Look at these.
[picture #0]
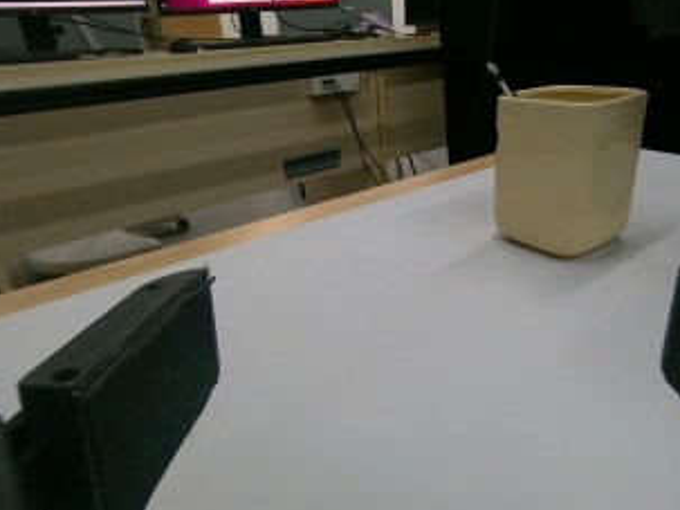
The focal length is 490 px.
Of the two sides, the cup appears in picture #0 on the right.
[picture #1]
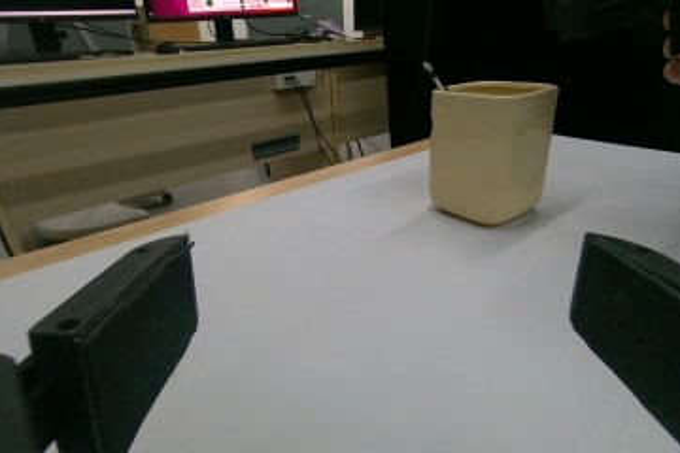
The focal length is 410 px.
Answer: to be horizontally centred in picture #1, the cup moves left.
